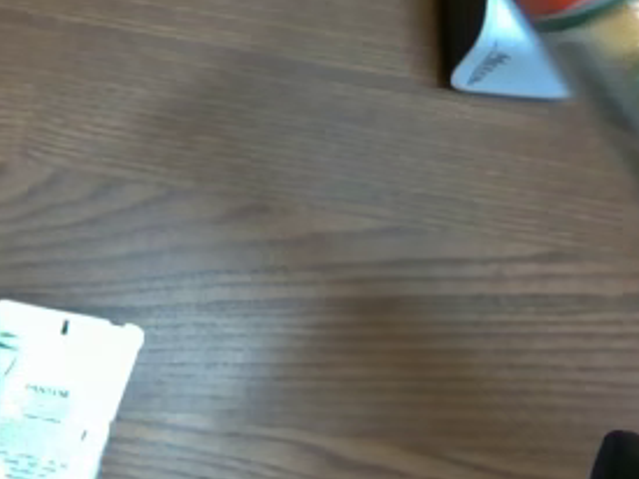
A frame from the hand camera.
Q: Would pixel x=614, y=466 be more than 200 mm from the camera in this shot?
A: No
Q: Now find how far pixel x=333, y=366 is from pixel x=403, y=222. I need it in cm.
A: 9.4 cm
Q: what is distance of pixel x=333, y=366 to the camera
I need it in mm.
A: 417 mm
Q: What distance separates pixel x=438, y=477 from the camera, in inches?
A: 16.7 in
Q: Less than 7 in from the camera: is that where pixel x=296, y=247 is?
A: No
